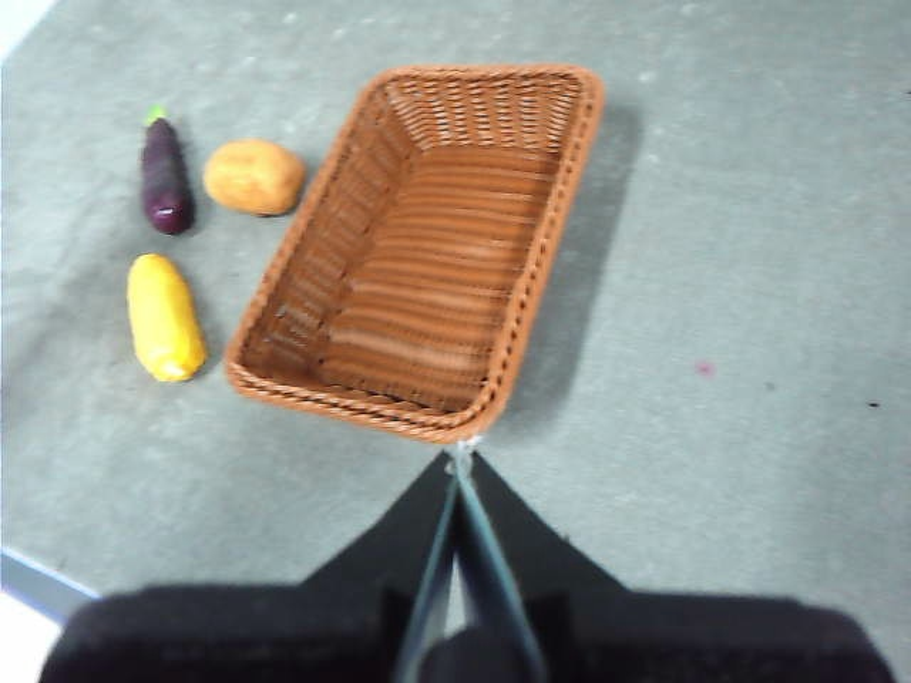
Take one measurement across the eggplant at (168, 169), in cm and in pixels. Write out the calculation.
True size: about 3.6 cm
Opposite edges: (143, 175), (184, 166)
Size in pixels = sqrt((184 - 143)^2 + (175 - 166)^2) = 42 px
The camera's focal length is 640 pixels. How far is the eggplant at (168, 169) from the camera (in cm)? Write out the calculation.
Distance = focal length * true size / size in pixels = 640 * 3.6 / 42 = 54.9 cm
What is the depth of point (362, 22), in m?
0.662
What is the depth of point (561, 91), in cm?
46.4
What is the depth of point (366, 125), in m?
0.494
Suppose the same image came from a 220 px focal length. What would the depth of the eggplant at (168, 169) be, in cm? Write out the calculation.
Distance = focal length * true size / size in pixels = 220 * 3.6 / 42 = 18.9 cm
